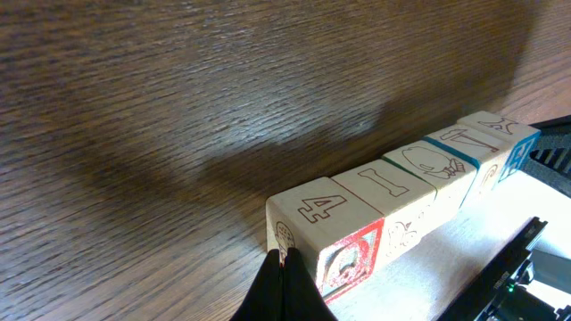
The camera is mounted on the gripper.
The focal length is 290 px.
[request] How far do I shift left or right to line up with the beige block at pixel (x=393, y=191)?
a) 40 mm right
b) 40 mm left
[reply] a)
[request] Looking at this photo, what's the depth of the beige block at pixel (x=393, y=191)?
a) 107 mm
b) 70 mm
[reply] a)
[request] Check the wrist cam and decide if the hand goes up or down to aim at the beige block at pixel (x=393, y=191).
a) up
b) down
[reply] a)
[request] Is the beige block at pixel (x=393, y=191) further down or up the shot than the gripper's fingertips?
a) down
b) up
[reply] b)
